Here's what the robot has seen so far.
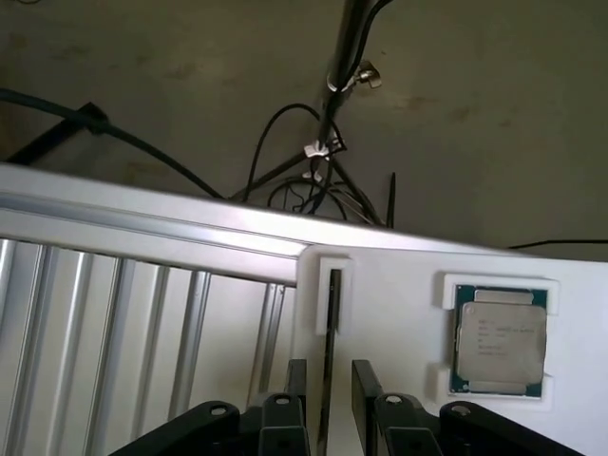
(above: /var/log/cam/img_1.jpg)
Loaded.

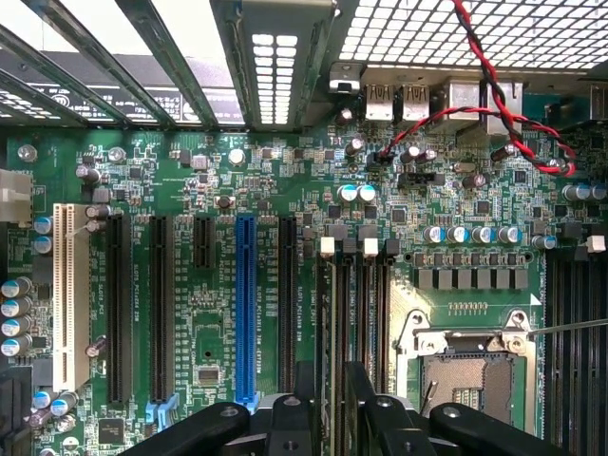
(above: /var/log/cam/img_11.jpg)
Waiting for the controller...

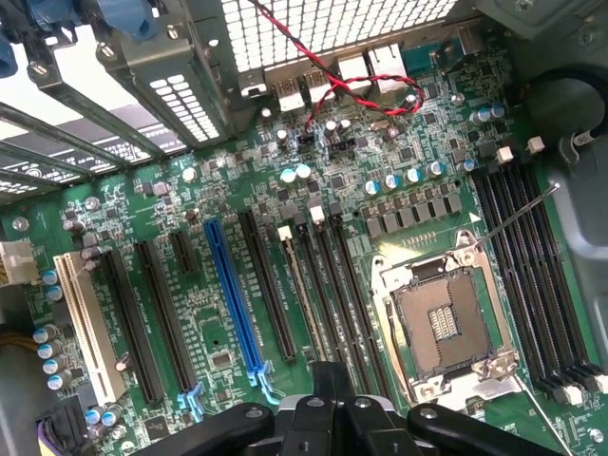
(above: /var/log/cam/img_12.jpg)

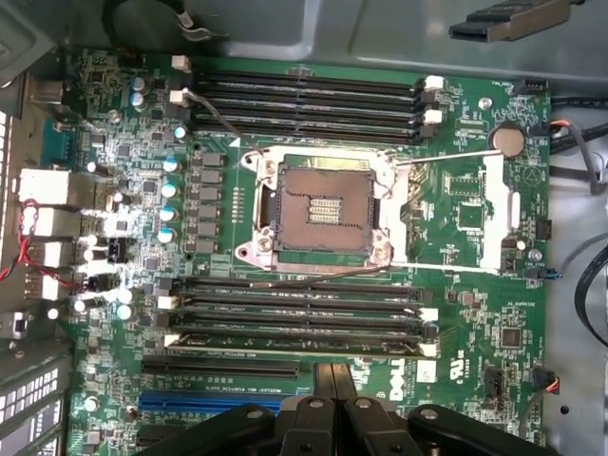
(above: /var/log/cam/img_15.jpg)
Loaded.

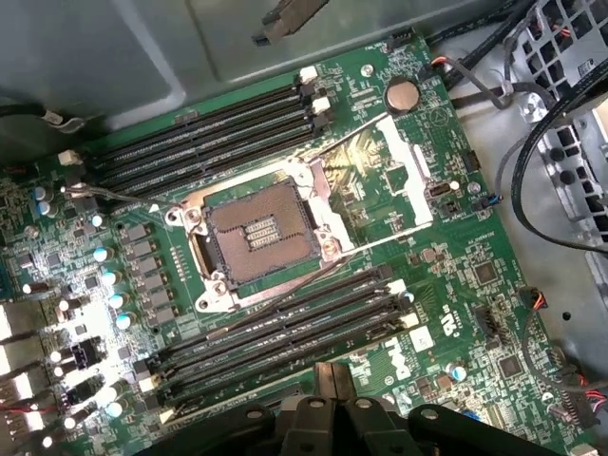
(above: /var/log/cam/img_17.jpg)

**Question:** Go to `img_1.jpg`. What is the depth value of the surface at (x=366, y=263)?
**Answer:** It's about 191 mm away.

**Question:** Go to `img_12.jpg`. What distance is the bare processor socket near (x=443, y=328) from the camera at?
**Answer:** Depth: 230 mm.

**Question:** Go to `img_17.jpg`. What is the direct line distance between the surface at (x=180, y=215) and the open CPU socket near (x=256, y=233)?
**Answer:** Estimated: 47 mm.

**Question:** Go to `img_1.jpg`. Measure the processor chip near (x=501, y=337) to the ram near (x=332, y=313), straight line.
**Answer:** Just about 84 mm.

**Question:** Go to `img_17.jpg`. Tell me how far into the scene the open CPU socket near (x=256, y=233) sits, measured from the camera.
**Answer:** Close to 228 mm.

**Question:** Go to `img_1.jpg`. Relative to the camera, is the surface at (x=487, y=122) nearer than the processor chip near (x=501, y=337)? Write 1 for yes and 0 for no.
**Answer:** 0

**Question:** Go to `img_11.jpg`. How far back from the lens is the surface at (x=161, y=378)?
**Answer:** Approximately 182 mm.

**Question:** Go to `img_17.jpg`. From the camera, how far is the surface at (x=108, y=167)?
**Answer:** Somewhere near 225 mm.

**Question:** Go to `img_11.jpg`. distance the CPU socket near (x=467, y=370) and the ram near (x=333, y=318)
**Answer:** Roughly 78 mm.

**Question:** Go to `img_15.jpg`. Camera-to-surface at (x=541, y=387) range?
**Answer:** Estimated at 219 mm.

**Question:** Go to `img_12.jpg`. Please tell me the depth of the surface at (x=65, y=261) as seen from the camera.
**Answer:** The depth is 203 mm.

